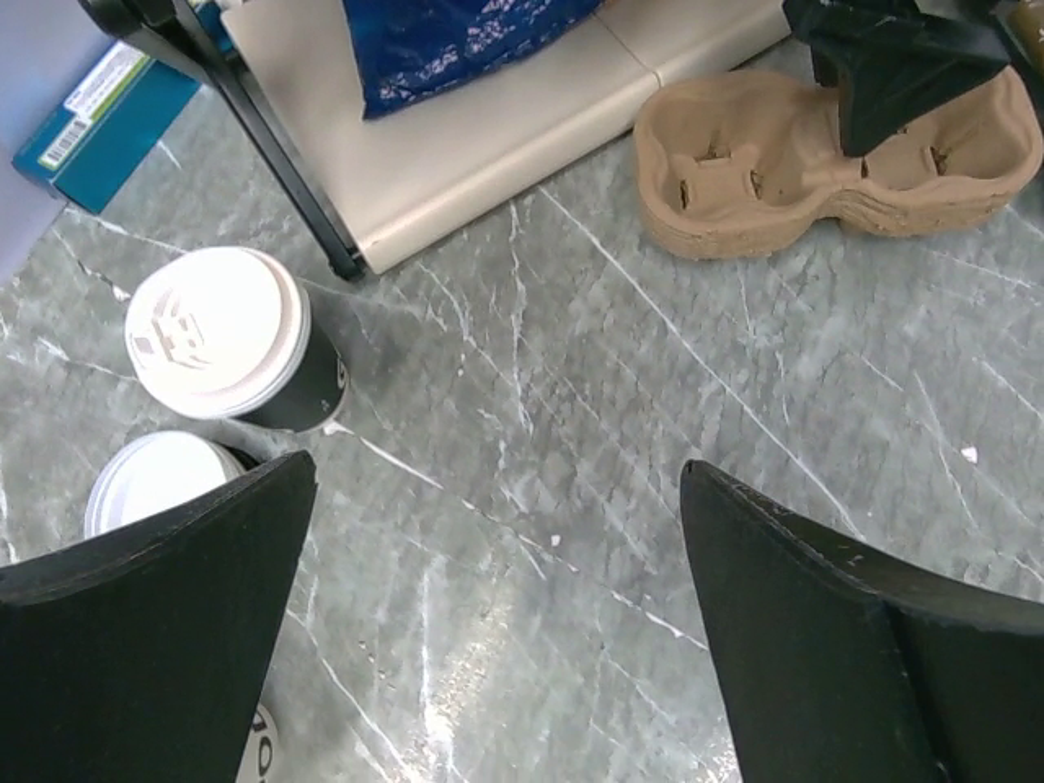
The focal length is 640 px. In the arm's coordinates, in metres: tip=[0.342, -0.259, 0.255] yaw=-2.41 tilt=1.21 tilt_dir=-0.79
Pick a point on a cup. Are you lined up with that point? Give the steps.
Cup: pixel (225, 343)
Going straight down, the gripper lands at: (560, 556)
Offset right in the picture ≈ -0.152 m
Offset up in the picture ≈ 0.088 m
Picture right, in the arm's axes = (cos(yaw), sin(yaw)) = (cos(-2.41), sin(-2.41)) = (-0.744, -0.668)
Picture up, in the arm's axes = (-sin(yaw), cos(yaw)) = (0.668, -0.744)
Move = offset right * picture right + offset up * picture up = -0.152 * (-0.744, -0.668) + 0.088 * (0.668, -0.744) = (0.172, 0.036) m
Goal = tip + move = (0.342, -0.259) + (0.172, 0.036) = (0.514, -0.223) m
Distance to move = sqrt(0.172^2 + 0.036^2) = 0.176 m
Lined up (within 0.02 m)? 0.176 >= 0.02, so no
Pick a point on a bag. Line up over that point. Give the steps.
Bag: pixel (418, 48)
Going straight down, the gripper lands at: (560, 556)
Offset right in the picture ≈ -0.088 m
Offset up in the picture ≈ 0.322 m
Picture right, in the arm's axes = (cos(yaw), sin(yaw)) = (cos(-2.41), sin(-2.41)) = (-0.744, -0.668)
Picture up, in the arm's axes = (-sin(yaw), cos(yaw)) = (0.668, -0.744)
Move = offset right * picture right + offset up * picture up = -0.088 * (-0.744, -0.668) + 0.322 * (0.668, -0.744) = (0.281, -0.181) m
Goal = tip + move = (0.342, -0.259) + (0.281, -0.181) = (0.623, -0.440) m
Distance to move = sqrt(0.281^2 + (-0.181)^2) = 0.334 m
Lined up before the move (within 0.02 m)? 0.334 >= 0.02, so no
